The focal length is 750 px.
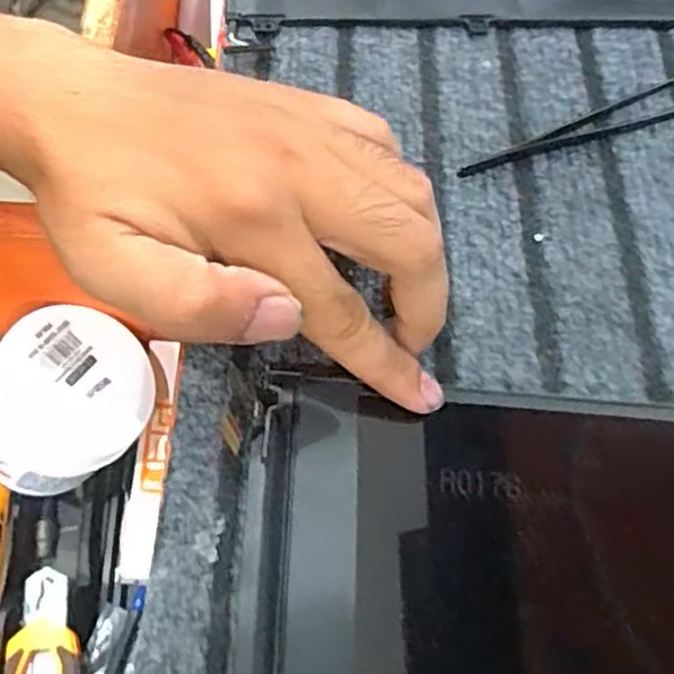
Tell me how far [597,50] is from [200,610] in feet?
0.92

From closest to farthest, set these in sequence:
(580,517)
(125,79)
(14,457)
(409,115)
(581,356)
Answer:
(125,79) → (581,356) → (409,115) → (14,457) → (580,517)

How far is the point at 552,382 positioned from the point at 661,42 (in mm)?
177

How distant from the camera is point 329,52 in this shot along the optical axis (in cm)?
32.3

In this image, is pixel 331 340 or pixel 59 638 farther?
pixel 59 638

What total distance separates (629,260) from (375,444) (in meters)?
0.89

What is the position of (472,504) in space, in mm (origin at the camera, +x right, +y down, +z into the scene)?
(179, 222, 1101)

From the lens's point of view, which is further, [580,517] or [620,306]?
[580,517]

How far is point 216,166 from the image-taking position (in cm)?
20.3

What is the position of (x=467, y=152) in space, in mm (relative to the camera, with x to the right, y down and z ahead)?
(53, -76, 307)

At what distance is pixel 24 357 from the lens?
33.5 centimetres

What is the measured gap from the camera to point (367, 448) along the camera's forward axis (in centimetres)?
116.1

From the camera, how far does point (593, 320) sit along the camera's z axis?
0.933ft

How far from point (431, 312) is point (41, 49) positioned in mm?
153

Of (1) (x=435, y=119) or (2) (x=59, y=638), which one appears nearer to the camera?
(1) (x=435, y=119)

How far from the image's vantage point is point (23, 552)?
39.8cm

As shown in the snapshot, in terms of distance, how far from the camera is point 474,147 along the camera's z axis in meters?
0.31

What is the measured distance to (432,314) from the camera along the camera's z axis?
0.792 feet

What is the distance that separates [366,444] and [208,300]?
3.247ft

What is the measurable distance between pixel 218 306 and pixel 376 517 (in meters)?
0.99

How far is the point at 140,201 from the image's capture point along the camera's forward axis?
197 mm

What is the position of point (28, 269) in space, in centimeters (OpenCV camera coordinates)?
(-14.2, -3.1, 32.9)

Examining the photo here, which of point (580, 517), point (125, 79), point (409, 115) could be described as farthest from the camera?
point (580, 517)
